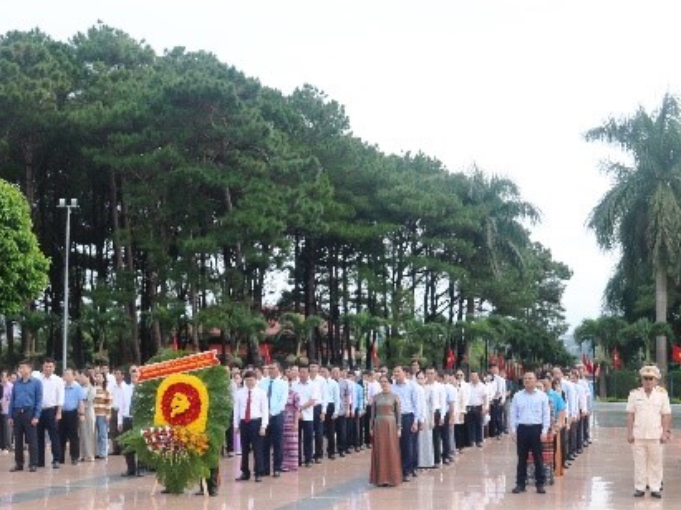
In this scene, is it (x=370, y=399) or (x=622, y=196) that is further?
(x=622, y=196)

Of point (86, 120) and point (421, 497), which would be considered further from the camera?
point (86, 120)

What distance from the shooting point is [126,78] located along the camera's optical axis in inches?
1908

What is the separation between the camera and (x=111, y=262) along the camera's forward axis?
175 ft

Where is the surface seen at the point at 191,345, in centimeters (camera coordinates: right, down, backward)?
(-635, 385, -4797)

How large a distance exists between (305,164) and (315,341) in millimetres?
14612

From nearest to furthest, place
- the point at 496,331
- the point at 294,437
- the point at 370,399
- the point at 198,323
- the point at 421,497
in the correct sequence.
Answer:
the point at 421,497 → the point at 294,437 → the point at 370,399 → the point at 198,323 → the point at 496,331

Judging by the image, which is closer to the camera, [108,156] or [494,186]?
[108,156]

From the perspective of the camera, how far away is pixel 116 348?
159 feet

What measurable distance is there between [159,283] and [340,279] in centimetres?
1392

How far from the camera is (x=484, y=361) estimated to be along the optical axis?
2095 inches

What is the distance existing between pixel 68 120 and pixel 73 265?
11.4 metres

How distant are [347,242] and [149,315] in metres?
11.3

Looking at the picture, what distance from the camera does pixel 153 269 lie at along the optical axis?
144 feet

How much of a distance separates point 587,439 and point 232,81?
22.2m

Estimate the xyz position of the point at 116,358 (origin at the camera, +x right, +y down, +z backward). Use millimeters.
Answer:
(-9713, 4504, -49003)

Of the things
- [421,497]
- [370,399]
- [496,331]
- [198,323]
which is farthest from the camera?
[496,331]

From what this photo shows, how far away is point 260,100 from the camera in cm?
4241

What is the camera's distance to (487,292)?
4928 centimetres

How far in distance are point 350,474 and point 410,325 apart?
29.7 meters

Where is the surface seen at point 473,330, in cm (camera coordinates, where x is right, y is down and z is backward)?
(547, 311, -4613)

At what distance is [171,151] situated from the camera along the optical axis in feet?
128

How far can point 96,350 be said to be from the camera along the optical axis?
47.4 m
